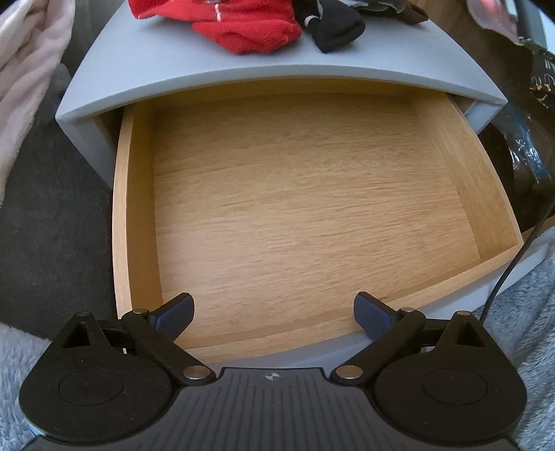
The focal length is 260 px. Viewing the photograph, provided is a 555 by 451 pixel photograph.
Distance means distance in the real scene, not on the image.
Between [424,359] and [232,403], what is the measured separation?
0.052 meters

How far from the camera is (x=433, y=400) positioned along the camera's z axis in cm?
3.9

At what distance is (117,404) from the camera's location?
3.8 centimetres

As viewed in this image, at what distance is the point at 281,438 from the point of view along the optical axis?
0.036 meters

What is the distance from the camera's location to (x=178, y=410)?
0.138 ft

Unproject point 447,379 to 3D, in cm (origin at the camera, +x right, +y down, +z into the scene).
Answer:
(4.4, 3.8, 4.5)

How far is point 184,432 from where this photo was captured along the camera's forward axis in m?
0.036

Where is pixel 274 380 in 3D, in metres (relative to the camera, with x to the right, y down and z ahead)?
(0.000, 0.038, 0.055)

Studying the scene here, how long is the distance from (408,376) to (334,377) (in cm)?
2.0

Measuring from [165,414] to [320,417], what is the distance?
1.28 inches

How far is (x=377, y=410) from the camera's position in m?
0.042

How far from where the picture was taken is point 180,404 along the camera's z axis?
0.044 metres

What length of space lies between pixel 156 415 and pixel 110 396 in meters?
0.013

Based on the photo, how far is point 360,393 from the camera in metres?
0.048

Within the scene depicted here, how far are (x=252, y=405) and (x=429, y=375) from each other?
0.146 feet

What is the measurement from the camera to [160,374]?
0.053 metres

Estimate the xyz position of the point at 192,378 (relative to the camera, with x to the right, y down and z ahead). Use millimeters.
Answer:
(-20, 38, 55)
